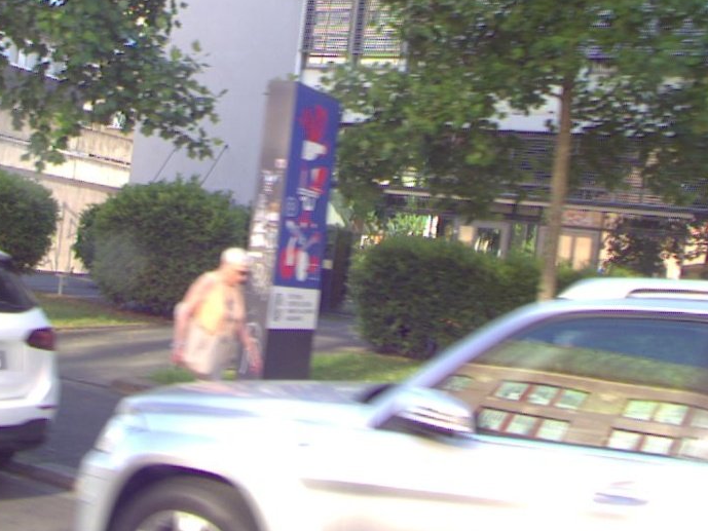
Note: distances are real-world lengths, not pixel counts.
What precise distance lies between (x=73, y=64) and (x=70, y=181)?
69.7 ft

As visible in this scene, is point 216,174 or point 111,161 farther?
point 111,161

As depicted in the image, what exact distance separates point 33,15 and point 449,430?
10535mm

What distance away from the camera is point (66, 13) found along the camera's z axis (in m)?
12.1

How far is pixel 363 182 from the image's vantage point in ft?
40.9

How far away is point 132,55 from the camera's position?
12.9 meters

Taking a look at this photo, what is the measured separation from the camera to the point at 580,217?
1986 cm

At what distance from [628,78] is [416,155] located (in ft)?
8.51

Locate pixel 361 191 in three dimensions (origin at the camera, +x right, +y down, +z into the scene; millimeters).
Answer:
(56, -872, 12563)

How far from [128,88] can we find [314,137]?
12.7ft

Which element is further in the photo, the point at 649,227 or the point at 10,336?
the point at 649,227

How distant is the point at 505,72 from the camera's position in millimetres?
11561

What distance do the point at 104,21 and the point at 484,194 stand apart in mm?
5252

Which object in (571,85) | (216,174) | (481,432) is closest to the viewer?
(481,432)

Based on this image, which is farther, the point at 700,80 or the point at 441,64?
the point at 441,64

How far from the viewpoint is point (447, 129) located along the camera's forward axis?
12.9 m

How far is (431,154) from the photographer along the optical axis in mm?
12990

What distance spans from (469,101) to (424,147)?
195 cm

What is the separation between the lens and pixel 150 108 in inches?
502

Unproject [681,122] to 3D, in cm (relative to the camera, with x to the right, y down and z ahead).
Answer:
(379, -161, 1243)

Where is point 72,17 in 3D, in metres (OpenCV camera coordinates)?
(-3.42, -2.88, 11.94)

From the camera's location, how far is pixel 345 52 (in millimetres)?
11272

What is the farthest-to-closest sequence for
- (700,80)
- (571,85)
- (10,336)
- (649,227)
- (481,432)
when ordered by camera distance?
(649,227) > (571,85) > (700,80) > (10,336) > (481,432)
